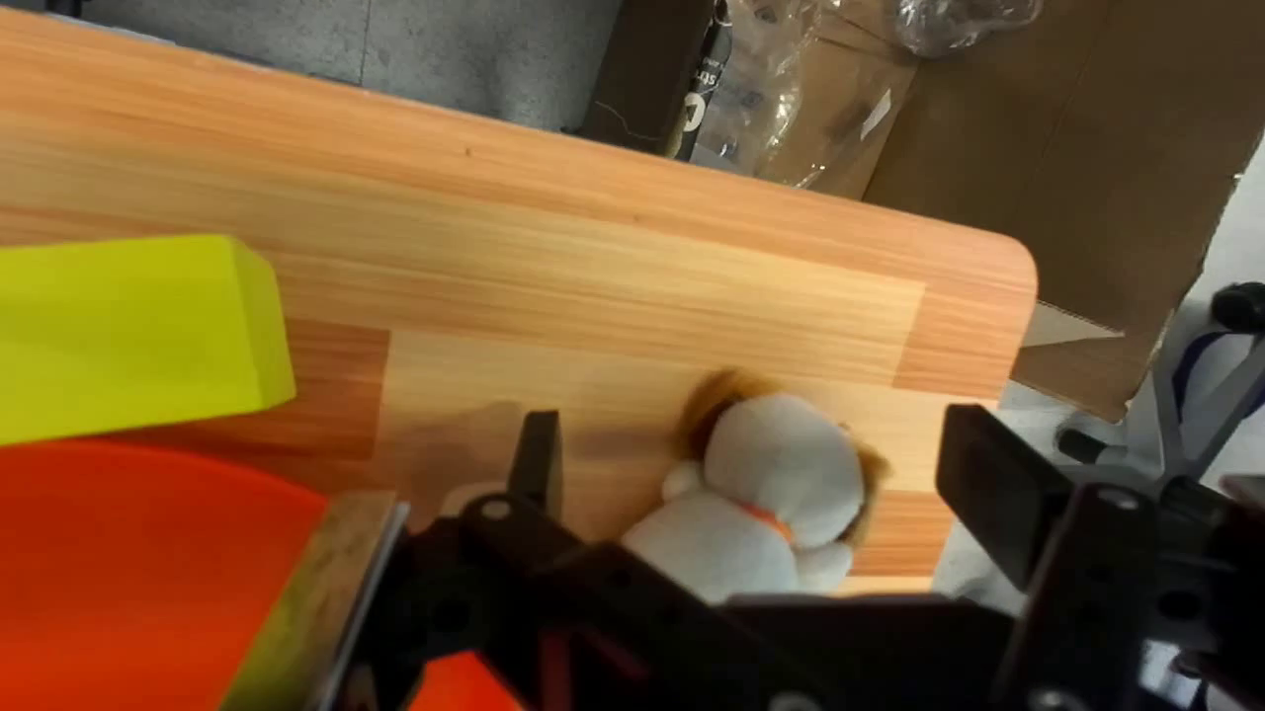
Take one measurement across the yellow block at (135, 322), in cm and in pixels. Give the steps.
Actual span: about 2.8 cm
Opposite edges: (125, 239), (149, 425)
Apparent span = sqrt((149 - 125)^2 + (425 - 239)^2) = 188 px
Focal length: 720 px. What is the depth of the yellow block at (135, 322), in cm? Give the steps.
Depth = focal length * actual span / apparent span = 720 * 2.8 / 188 = 10.7 cm
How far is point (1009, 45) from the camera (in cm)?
71.0
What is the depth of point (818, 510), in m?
0.172
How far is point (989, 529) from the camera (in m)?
0.143
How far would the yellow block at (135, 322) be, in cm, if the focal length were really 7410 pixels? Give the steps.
Depth = focal length * actual span / apparent span = 7410 * 2.8 / 188 = 110.4 cm
